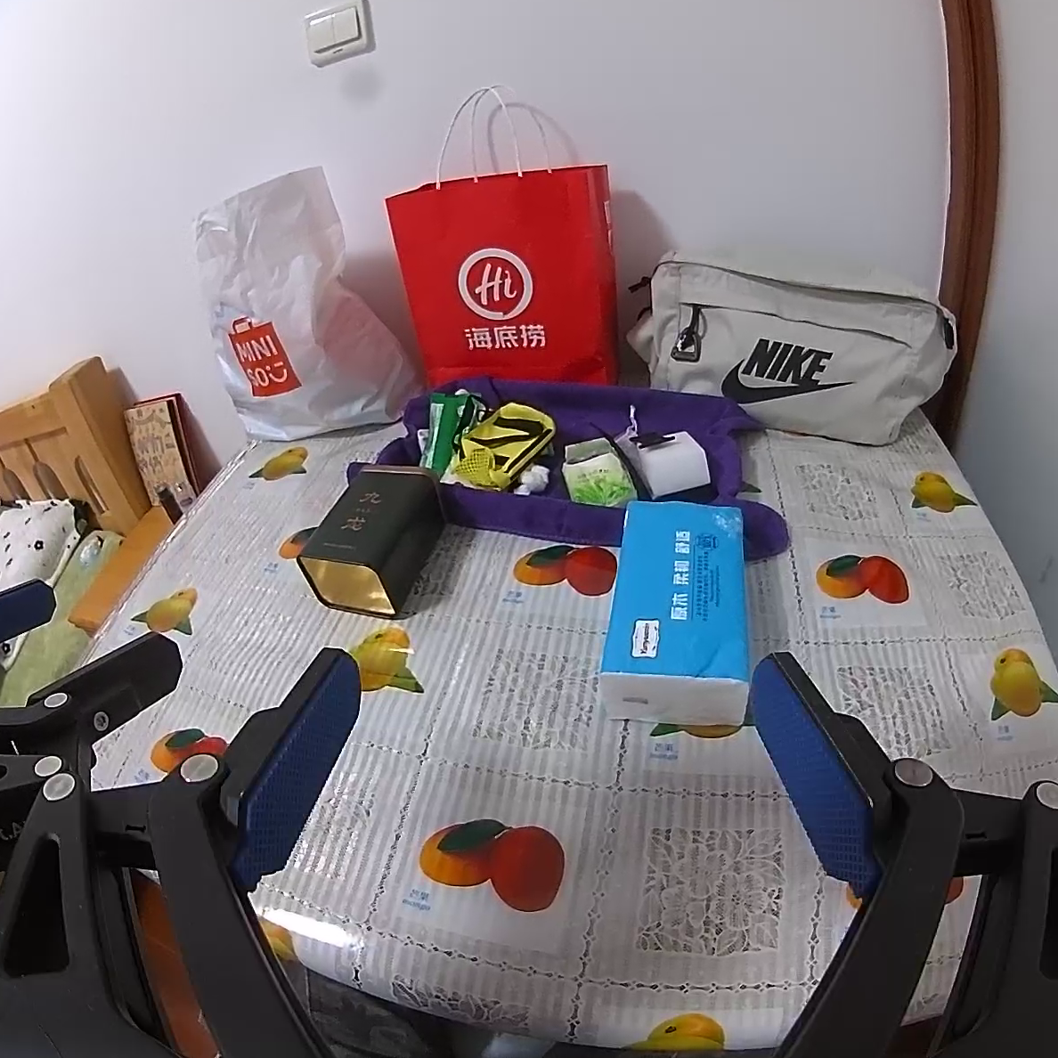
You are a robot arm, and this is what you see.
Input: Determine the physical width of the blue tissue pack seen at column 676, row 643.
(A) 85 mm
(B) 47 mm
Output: A
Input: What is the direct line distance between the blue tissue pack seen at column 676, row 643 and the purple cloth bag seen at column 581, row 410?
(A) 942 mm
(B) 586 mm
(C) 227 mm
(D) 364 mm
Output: D
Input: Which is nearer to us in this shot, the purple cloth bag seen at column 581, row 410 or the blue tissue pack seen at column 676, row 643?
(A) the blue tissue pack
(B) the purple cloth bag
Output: A
